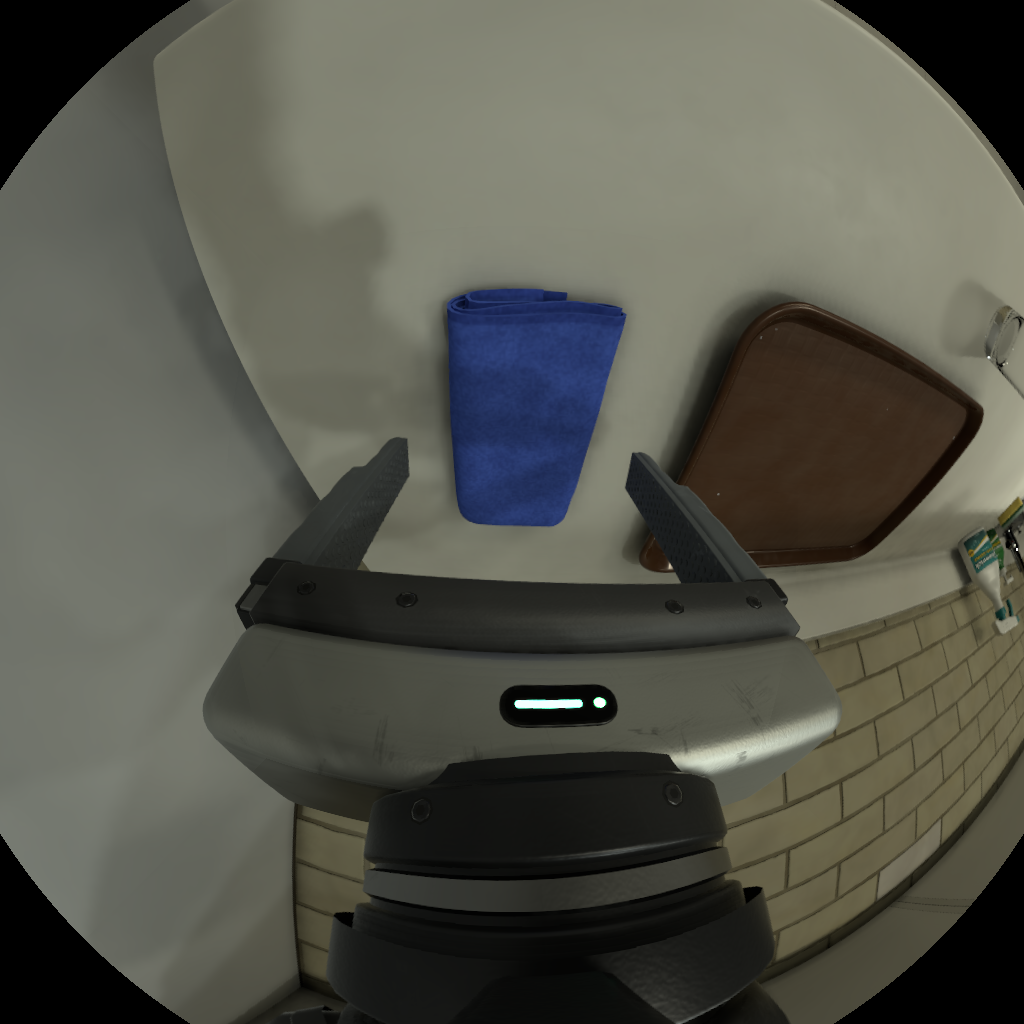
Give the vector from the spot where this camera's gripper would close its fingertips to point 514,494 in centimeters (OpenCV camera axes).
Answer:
(-0.3, 1.5, 7.4)

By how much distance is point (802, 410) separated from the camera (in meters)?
0.21

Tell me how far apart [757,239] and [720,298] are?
44mm

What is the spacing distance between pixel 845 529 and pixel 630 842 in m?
0.52

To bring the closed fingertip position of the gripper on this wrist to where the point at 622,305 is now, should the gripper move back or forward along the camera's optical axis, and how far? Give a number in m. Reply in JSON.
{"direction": "back", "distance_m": 0.036}

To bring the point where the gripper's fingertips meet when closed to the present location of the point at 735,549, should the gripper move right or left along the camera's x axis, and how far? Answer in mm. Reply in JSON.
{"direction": "right", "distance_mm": 77}

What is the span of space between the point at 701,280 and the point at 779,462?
0.18 m

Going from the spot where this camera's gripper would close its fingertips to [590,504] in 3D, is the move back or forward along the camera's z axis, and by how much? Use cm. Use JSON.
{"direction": "forward", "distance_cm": 10.6}

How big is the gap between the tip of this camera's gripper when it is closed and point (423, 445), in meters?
0.09

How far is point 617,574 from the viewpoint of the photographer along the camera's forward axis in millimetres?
419

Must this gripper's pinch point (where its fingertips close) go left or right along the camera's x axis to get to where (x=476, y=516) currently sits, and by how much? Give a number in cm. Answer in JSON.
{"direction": "left", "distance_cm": 3.3}

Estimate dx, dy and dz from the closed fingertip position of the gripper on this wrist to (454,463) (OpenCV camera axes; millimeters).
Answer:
(-46, -6, 51)

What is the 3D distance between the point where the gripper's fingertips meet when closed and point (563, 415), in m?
0.04

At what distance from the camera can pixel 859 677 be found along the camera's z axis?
344mm

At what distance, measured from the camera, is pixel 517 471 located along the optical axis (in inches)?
10.23

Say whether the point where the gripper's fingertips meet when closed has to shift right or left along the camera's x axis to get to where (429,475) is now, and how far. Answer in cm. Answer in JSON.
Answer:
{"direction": "left", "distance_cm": 7.1}

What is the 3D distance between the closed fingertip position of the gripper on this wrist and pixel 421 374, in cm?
8.4

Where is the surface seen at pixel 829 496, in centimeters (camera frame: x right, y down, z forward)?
(33.9, -1.7, 28.5)

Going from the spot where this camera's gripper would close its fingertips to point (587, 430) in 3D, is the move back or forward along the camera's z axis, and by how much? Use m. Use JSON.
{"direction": "forward", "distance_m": 0.021}

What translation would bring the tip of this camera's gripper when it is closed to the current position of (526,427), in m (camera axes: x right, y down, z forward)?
(0.005, -0.025, 0.021)
